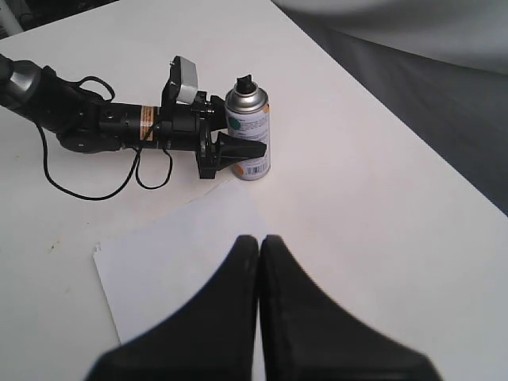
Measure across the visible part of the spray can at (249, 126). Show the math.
True size ≈ 5.4 cm
Opposite edges: (228, 128), (269, 126)
Size in the image = sqrt((269 - 228)^2 + (128 - 126)^2) = 41 px
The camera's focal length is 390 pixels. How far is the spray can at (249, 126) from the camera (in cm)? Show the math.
Depth = focal length * true size / size in the image = 390 * 5.4 / 41 = 51.4 cm
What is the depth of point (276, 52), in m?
0.769
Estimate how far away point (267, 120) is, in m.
0.510
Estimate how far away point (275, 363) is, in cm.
6.4
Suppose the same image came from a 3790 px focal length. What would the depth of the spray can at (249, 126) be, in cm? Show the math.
Depth = focal length * true size / size in the image = 3790 * 5.4 / 41 = 499.2 cm
